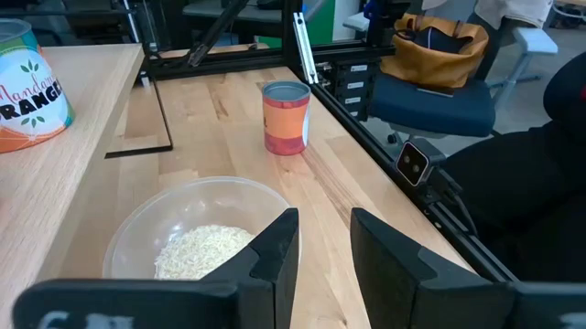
Estimate the camera's range to the spot at (448, 267).
Answer:
0.064 m
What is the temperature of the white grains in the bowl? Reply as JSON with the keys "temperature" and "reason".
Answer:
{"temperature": null, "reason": "The photo can't show how warm or cold the grains are."}
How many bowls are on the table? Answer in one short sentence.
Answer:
There is one bowl on the table.
Which one's nearer, the spot at (17, 189) or the red can seen at (285, 116)?
Answer:
The spot at (17, 189)
Next, the distance between the spot at (402, 210) and the red can seen at (285, 116).
Answer:
0.206 m
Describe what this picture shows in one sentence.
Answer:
A black gripper is above a light wooden table holding a translucent bowl of white grains and a reddish can, with another can on a wooden surface at the left and a tan bag on a chair in the background.
